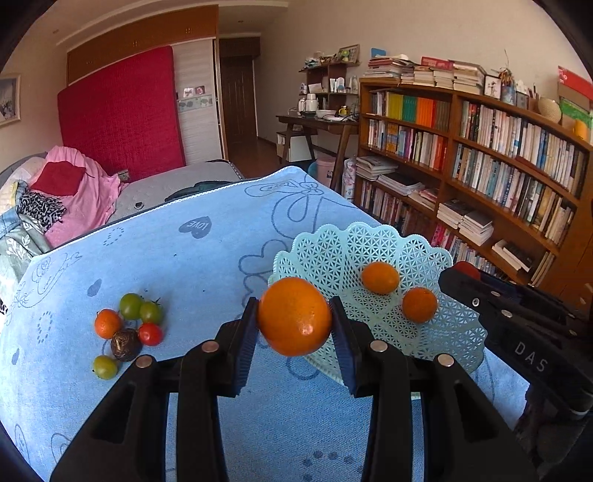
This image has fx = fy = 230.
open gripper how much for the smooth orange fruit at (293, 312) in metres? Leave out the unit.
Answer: 0.034
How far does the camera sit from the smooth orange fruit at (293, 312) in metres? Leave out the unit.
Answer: 0.100
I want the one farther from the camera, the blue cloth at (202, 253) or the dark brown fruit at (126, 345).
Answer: blue cloth
